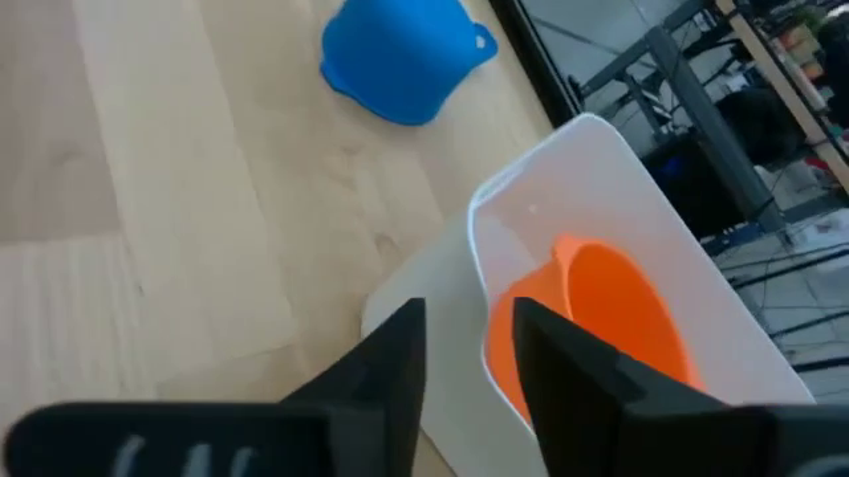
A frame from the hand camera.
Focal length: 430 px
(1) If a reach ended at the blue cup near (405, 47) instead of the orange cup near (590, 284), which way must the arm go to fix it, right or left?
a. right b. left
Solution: a. right
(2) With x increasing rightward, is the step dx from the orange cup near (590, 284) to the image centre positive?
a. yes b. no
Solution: b. no
